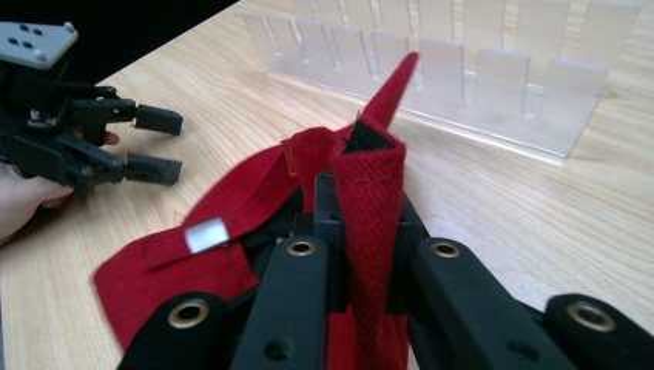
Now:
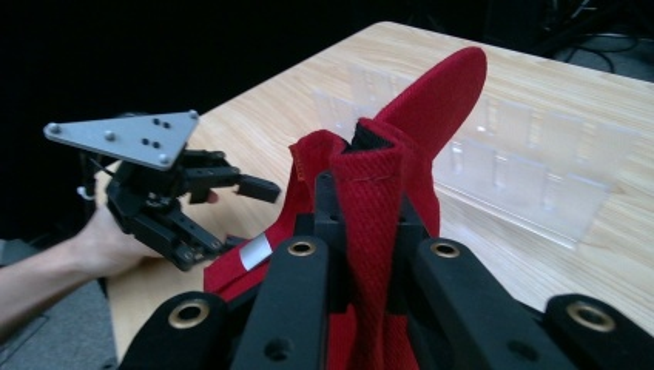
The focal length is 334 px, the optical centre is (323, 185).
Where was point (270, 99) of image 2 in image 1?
[207, 40]
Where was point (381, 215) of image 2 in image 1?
on the gripper
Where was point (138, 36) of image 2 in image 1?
out of view
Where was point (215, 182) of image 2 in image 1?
[110, 116]
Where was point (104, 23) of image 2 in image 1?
out of view
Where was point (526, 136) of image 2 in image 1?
[500, 38]
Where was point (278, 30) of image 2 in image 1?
out of view
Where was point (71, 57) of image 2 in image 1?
out of view
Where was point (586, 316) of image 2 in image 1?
on the gripper
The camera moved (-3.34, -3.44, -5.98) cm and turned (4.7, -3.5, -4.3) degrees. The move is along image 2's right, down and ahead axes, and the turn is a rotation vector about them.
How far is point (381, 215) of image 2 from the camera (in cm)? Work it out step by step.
Same point in image 1: it moves with the camera, so can't triangulate
Estimated depth ≈ 7.6 cm
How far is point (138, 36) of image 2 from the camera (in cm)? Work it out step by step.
Same point in image 1: out of view, so can't triangulate
Estimated depth ≈ 83.1 cm
